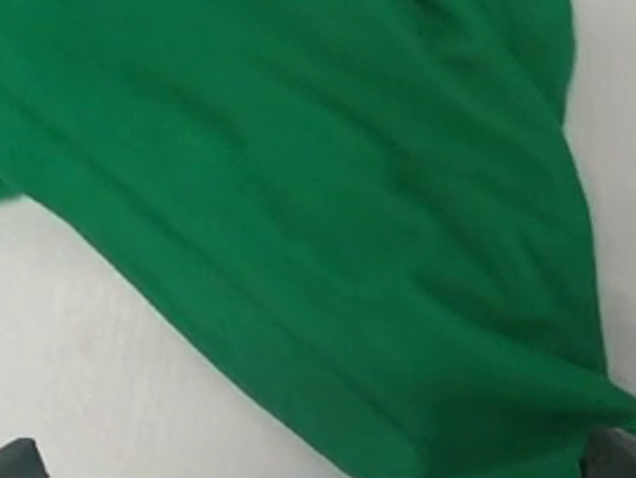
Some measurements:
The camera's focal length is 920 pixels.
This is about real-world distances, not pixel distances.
- the spot at pixel column 526, row 161 / the spot at pixel column 60, row 163 distance: 13.1 centimetres.
- depth reading for the spot at pixel column 526, row 161: 24.1 centimetres.
- camera depth of the spot at pixel column 111, row 194: 26.4 centimetres.
